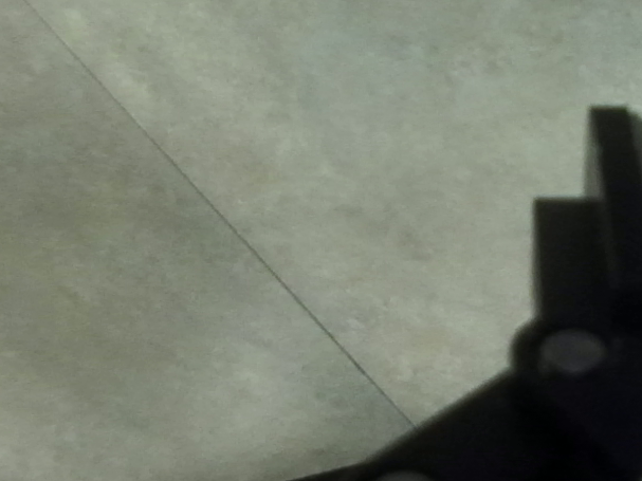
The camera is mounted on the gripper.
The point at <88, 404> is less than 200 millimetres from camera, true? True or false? false
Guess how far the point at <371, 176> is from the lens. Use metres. 0.300 metres
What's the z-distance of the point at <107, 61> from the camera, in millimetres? 290 millimetres
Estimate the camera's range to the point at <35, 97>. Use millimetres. 304 millimetres
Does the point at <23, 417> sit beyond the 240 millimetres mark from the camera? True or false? true
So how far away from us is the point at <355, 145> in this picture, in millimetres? 294 millimetres
